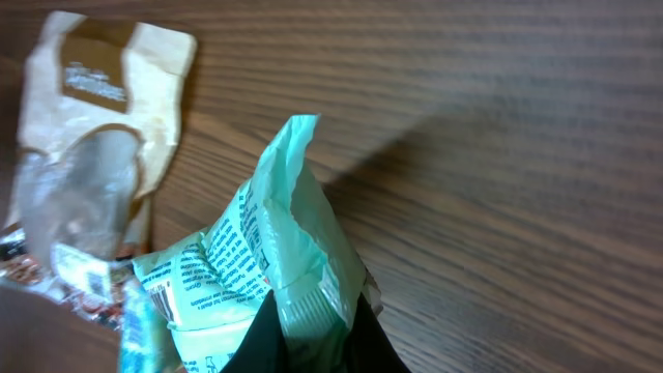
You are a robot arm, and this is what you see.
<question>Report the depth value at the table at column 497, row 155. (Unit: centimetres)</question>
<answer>16.2</answer>
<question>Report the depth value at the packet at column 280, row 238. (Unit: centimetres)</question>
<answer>7.5</answer>
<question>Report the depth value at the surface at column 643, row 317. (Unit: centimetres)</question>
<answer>14.7</answer>
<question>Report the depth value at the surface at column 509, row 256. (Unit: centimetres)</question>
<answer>16.4</answer>
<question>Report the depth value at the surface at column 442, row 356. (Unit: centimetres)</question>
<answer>18.2</answer>
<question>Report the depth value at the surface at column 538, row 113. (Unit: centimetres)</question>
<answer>15.4</answer>
